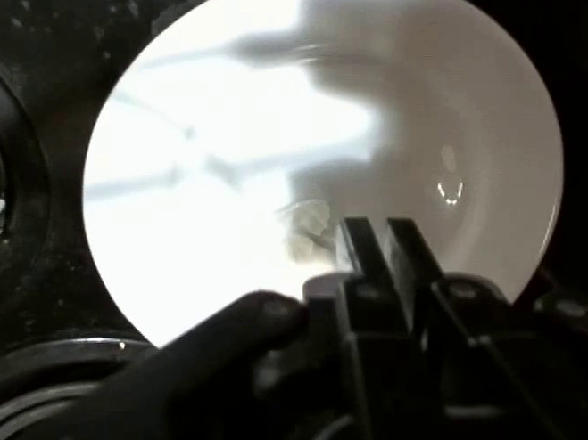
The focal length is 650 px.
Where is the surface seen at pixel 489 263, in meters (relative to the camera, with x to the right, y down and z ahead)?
(0.098, 0.022, 0.338)

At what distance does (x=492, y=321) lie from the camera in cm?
11.8

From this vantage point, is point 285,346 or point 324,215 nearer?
point 285,346

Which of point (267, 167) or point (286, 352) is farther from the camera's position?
point (267, 167)

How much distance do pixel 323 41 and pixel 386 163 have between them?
69 millimetres

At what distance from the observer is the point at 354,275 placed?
5.43 inches

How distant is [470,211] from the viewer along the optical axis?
1.084 feet

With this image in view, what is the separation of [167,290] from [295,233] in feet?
0.23

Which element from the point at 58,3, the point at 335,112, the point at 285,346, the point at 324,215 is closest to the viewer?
the point at 285,346

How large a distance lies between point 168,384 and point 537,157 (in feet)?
0.83

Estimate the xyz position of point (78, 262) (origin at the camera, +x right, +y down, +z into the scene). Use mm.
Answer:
(-109, 21, 327)

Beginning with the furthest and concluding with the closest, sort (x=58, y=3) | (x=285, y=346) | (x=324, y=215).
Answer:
(x=324, y=215)
(x=58, y=3)
(x=285, y=346)

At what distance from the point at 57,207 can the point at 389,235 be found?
0.20 metres

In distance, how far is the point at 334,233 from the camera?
0.33 metres

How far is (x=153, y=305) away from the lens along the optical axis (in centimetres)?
32.3

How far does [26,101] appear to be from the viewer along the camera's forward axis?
0.937 ft

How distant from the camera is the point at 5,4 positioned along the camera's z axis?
0.870ft

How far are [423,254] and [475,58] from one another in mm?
164

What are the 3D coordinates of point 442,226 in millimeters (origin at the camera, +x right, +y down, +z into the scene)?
(74, 3, 335)

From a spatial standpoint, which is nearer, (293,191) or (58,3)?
(58,3)

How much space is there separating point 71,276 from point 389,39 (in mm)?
195

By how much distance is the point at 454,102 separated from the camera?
30.0 centimetres

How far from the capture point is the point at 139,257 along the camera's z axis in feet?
1.02
